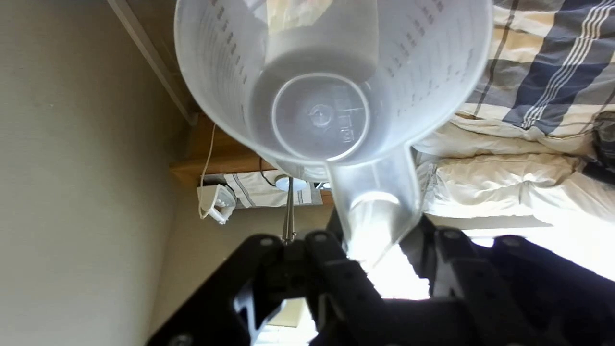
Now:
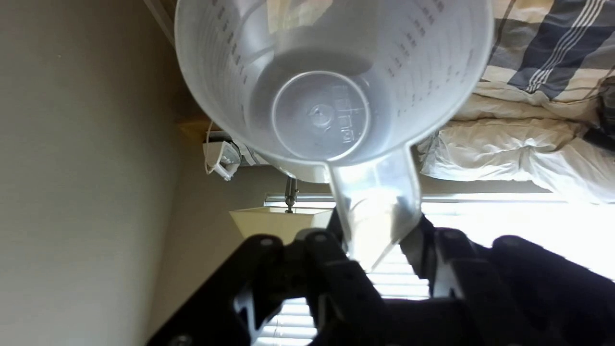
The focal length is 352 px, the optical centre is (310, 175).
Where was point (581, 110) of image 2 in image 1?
[577, 144]
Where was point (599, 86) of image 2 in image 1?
[594, 121]
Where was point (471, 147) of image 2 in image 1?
[470, 184]
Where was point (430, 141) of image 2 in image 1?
[427, 178]
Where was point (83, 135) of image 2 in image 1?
[73, 184]
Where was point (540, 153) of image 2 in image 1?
[540, 188]
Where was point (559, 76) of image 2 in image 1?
[553, 112]
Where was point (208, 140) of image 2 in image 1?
[203, 184]
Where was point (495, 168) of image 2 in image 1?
[495, 204]
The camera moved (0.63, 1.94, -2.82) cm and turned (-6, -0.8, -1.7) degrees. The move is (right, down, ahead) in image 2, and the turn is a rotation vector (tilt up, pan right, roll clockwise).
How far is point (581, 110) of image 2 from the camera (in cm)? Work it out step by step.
In image 1: (577, 144)
Lens distortion: small
Corrected for the turn = (577, 144) rotated by (6, 0.8, 1.7) degrees = (590, 114)
Disparity in x = 590 − 581 = 9 px, too small to triangulate
Depth by eye ≈ 113.9 cm
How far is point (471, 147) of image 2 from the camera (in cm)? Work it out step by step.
In image 1: (470, 184)
Lens distortion: small
Corrected for the turn = (470, 184) rotated by (6, 0.8, 1.7) degrees = (477, 152)
Disparity in x = 477 − 471 = 6 px, too small to triangulate
Depth by eye ≈ 128.4 cm
